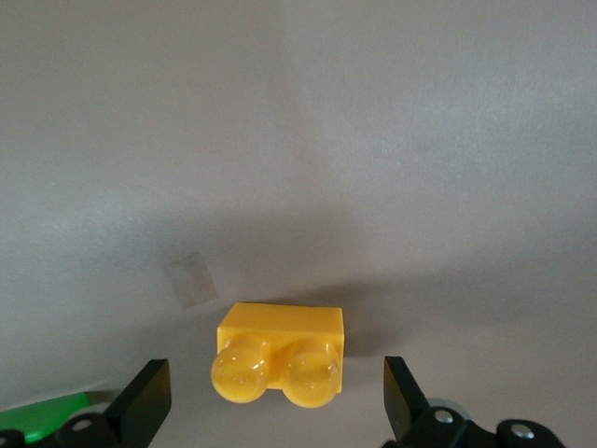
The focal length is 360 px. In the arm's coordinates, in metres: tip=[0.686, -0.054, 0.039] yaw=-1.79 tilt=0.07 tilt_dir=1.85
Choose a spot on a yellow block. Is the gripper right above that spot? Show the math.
Yellow block: pixel (286, 347)
Where the gripper would land: (279, 360)
Offset right in the picture ≈ 0.002 m
Offset up in the picture ≈ 0.004 m
Picture right, in the arm's axes = (cos(yaw), sin(yaw)) = (cos(-1.79), sin(-1.79)) = (-0.217, -0.976)
Picture up, in the arm's axes = (-sin(yaw), cos(yaw)) = (0.976, -0.217)
Move = offset right × picture right + offset up × picture up = 0.002 × (-0.217, -0.976) + 0.004 × (0.976, -0.217) = (0.003, -0.003) m
Goal = tip + move = (0.686, -0.054) + (0.003, -0.003) = (0.689, -0.057) m
Length of the move = √(0.003² + (-0.003)²) = 0.004 m
Lined up (within 0.02 m)? 0.004 < 0.02, so yes
